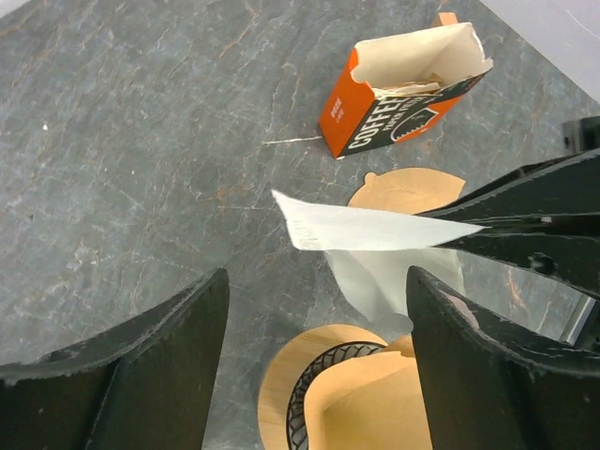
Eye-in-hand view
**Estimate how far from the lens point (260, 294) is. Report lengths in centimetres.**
41.3 cm

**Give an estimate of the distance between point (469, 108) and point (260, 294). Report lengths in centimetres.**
36.3 cm

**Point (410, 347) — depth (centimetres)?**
24.6 cm

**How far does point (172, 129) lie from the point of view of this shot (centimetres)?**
44.2 cm

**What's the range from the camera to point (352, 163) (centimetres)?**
47.0 cm

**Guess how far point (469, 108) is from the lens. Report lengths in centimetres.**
52.2 cm

